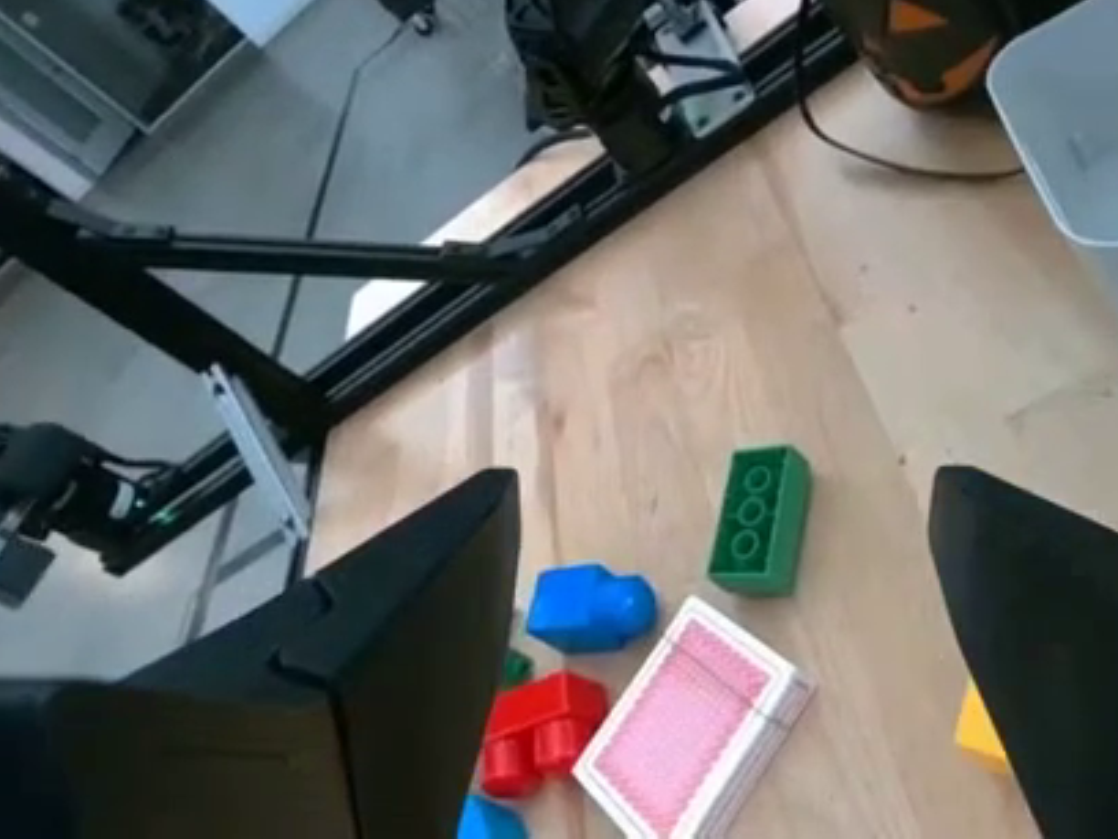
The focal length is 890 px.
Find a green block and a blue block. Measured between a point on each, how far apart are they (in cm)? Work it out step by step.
Green block: pixel (763, 508), depth ≈ 39.2 cm
Blue block: pixel (593, 607), depth ≈ 40.7 cm
Gap across the image ≈ 9.0 cm
Depth gap = 40.7 - 39.2 = 1.5 cm
Distance = √(gap across the image² + depth gap²) = √(9.0² + 1.5²) = 9.1 cm
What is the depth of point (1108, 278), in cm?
31.5
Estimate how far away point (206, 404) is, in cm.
311.0
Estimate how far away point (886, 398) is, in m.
0.413
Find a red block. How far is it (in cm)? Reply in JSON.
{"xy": [543, 716], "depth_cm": 38.6}
